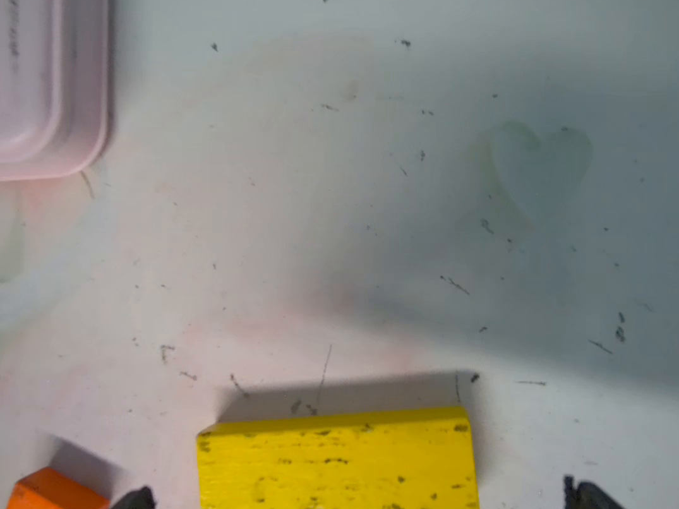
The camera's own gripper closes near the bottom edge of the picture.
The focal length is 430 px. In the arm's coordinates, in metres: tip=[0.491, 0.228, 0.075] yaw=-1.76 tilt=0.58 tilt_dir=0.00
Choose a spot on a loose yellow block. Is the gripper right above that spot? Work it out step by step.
Loose yellow block: pixel (338, 469)
Where the gripper would land: (368, 446)
Offset right in the image ≈ -0.011 m
Offset up in the image ≈ -0.007 m
Image right, in the arm's axes = (cos(yaw), sin(yaw)) = (cos(-1.76), sin(-1.76)) = (-0.188, -0.982)
Image up, in the arm's axes = (-sin(yaw), cos(yaw)) = (0.982, -0.188)
Move = offset right × image right + offset up × image up = -0.011 × (-0.188, -0.982) + (-0.007) × (0.982, -0.188) = (-0.005, 0.012) m
Target = tip + move = (0.491, 0.228) + (-0.005, 0.012) = (0.486, 0.240) m
Length of the move = √((-0.005)² + 0.012²) = 0.013 m
Lined up (within 0.02 m)? 0.013 < 0.02, so yes
